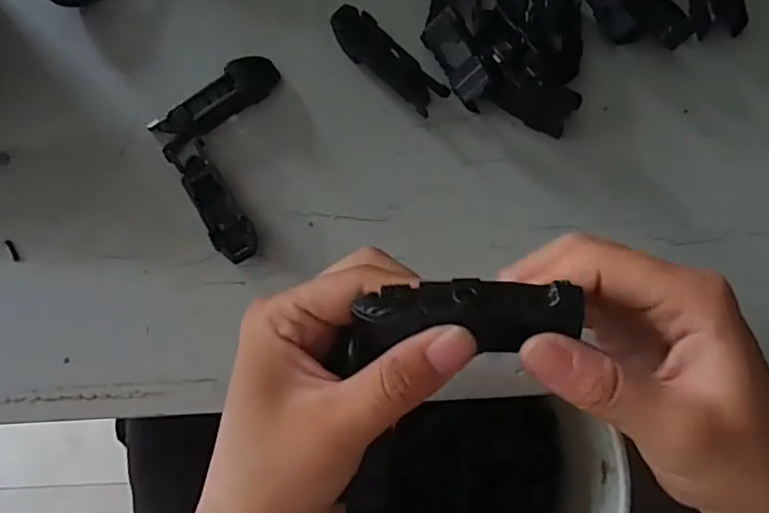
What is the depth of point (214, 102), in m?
0.301
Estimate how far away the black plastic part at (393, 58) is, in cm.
31.2
